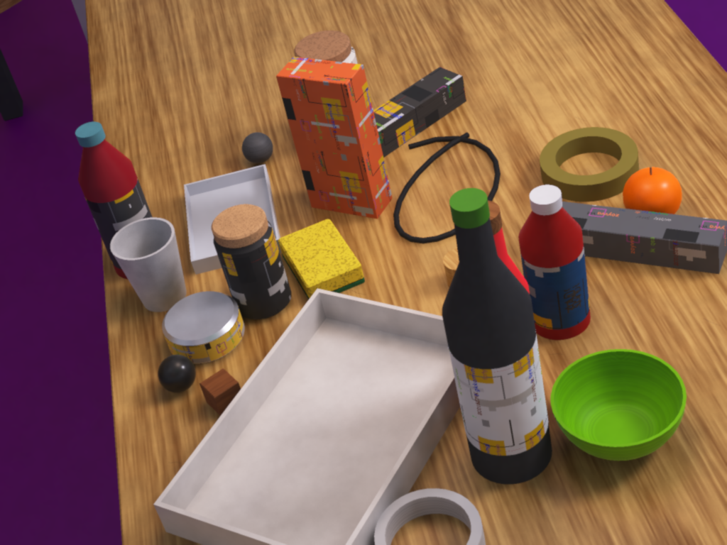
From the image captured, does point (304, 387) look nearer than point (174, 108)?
Yes

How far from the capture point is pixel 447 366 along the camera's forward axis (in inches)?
50.62

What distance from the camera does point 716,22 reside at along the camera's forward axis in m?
3.11

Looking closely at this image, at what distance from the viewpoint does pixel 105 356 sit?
2.60 m

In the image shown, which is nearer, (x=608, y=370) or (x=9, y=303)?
(x=608, y=370)

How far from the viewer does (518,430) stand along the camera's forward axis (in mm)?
1116

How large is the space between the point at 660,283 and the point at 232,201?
1.776 ft

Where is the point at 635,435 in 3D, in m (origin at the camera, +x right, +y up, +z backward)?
(0.250, -0.150, -1.171)

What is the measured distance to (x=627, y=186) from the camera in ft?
4.52

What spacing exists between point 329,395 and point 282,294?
153 mm

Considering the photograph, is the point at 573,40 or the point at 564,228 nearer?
the point at 564,228

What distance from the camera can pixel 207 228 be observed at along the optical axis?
1.54 metres

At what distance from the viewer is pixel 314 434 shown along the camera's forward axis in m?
1.25

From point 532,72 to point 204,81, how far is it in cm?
47.0

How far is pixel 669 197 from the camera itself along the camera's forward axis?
1359 millimetres

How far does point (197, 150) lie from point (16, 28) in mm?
2347

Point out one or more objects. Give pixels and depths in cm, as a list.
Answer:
- ball (177, 373): 130.9 cm
- bottle (494, 353): 105.3 cm

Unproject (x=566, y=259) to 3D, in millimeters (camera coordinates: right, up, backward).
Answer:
(195, 13, -1222)
